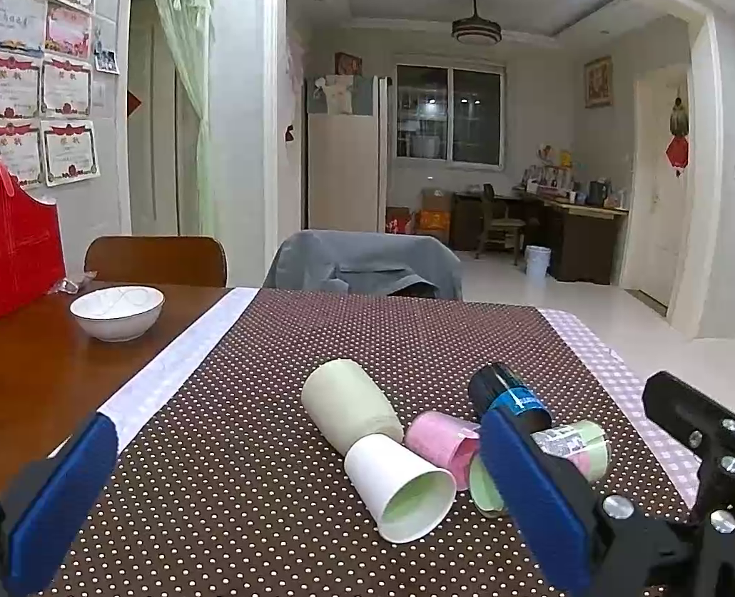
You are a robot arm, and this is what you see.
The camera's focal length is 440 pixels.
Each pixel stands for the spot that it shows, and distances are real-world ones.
Judging from the image, how far is the spot at pixel (478, 8) from the spot at pixel (524, 154)?
Answer: ~6 ft
So how far away from us is the spot at pixel (249, 109) in this picture?
Answer: ~7 ft
How far from the spot at pixel (217, 76) is the spot at pixel (266, 199)?
Answer: ~3 ft
quick q: the spot at pixel (478, 8) under 7 ft from the cam?
Answer: Nope
Is the spot at pixel (524, 154) nearer the camera than the spot at pixel (240, 33), or is it the reverse?
Answer: The spot at pixel (240, 33)
Taking 3 ft as the threshold, is the spot at pixel (217, 76) beyond it from the camera?
Answer: Yep
Not the pixel distance, the real one: how far is the spot at pixel (240, 78) from the spot at pixel (240, 33)?
Answer: ~1 ft
